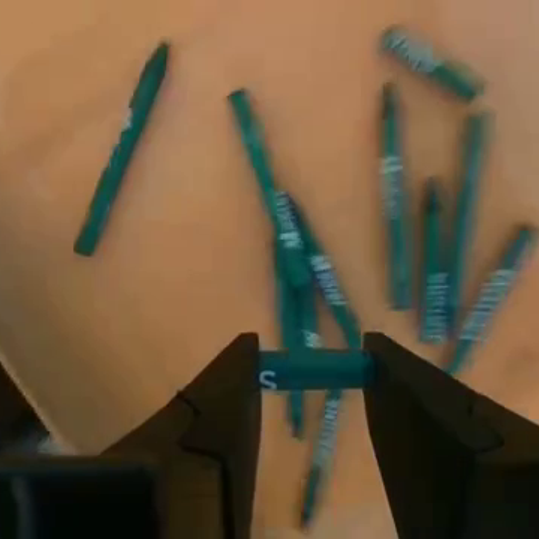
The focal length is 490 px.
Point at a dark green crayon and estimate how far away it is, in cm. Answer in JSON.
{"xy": [153, 72], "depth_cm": 18.2}
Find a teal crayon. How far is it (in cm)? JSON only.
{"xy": [393, 171], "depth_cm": 18.5}
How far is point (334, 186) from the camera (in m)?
0.192
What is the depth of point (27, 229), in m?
0.200
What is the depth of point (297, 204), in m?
0.194
